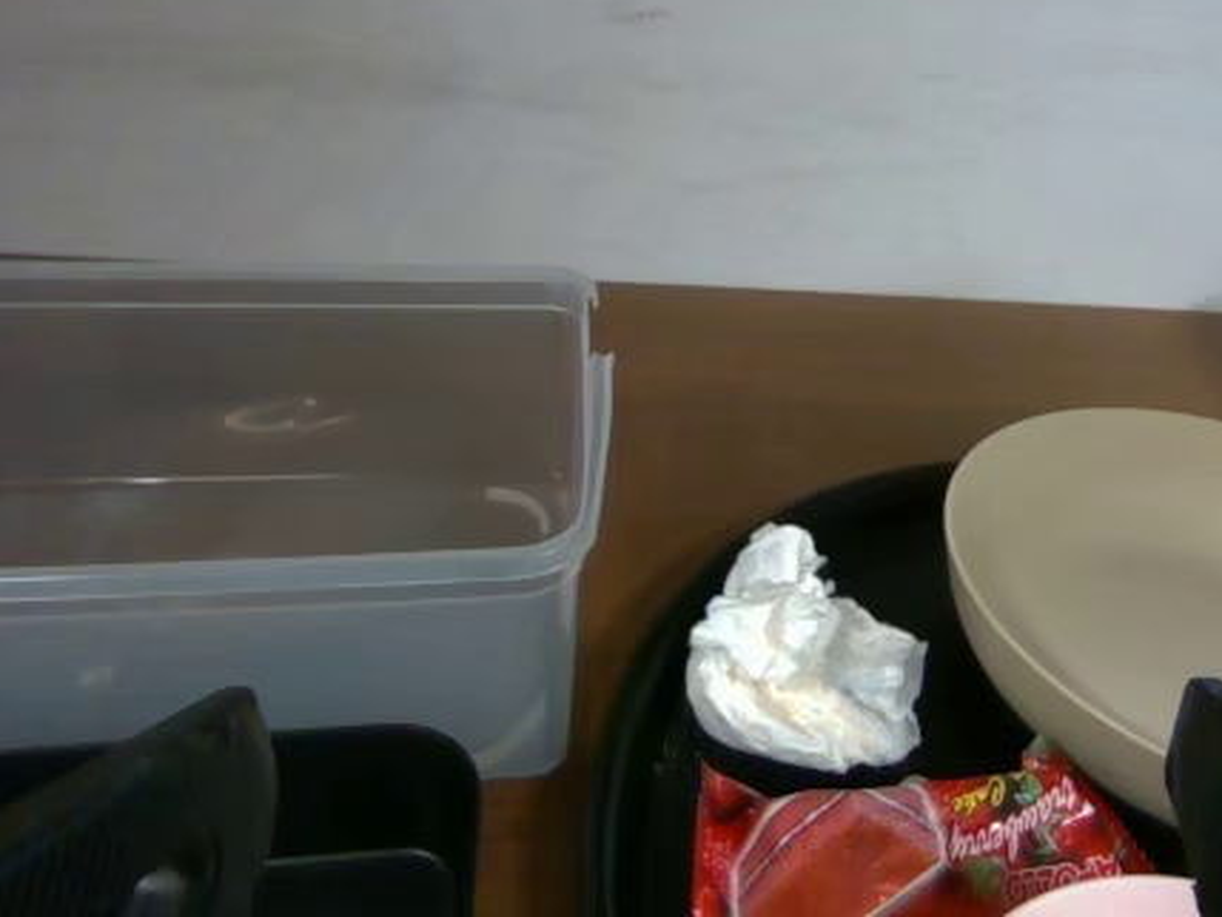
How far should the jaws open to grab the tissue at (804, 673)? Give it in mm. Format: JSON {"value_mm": 76}
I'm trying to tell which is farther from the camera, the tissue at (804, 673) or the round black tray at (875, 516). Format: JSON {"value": "round black tray"}
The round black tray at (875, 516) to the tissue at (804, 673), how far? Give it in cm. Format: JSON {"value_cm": 13}
